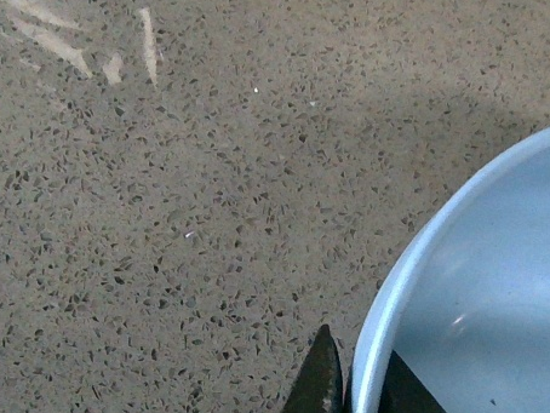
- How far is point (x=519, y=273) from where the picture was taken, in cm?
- about 12.3 centimetres
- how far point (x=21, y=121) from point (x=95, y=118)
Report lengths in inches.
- about 0.9 inches
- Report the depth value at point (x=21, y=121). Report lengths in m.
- about 0.167 metres
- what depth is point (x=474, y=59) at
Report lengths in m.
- about 0.187 metres
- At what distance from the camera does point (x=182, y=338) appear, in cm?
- about 14.0 centimetres
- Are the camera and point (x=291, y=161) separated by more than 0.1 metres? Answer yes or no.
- yes
